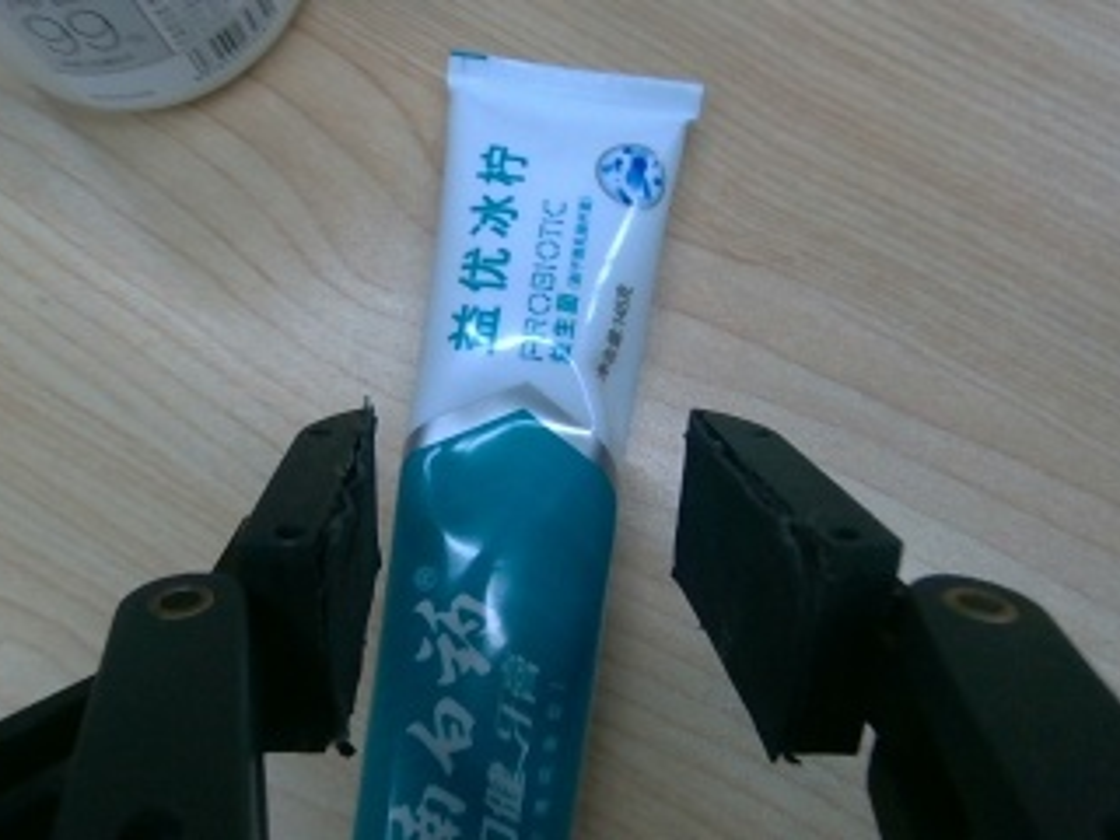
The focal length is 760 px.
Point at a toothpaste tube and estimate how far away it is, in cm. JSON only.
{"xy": [565, 134], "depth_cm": 13.1}
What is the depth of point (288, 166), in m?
0.15
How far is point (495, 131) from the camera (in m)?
0.13
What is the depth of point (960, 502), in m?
0.13
